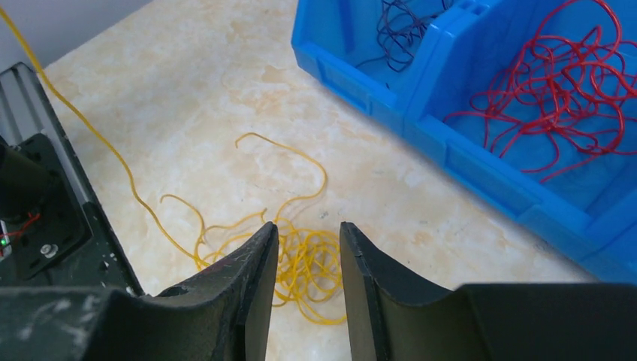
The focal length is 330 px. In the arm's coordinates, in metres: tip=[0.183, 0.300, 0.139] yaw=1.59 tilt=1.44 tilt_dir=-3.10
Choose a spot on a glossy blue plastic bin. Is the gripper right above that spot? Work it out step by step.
Glossy blue plastic bin: pixel (591, 187)
Going straight down, the gripper lands at: (342, 295)
Error right in the image ≈ 0.202 m
Error up in the image ≈ 0.071 m
Image right, in the arm's axes = (cos(yaw), sin(yaw)) = (cos(1.59), sin(1.59)) = (-0.019, 1.000)
Image up, in the arm's axes = (-sin(yaw), cos(yaw)) = (-1.000, -0.019)
Move = error right · image right + error up · image up = 0.202 · (-0.019, 1.000) + 0.071 · (-1.000, -0.019) = (-0.075, 0.201) m
New position = tip + move = (0.183, 0.300) + (-0.075, 0.201) = (0.108, 0.501) m
Distance to move = √((-0.075)² + 0.201²) = 0.215 m
Lined up (within 0.02 m)? 0.215 ≥ 0.02, so no
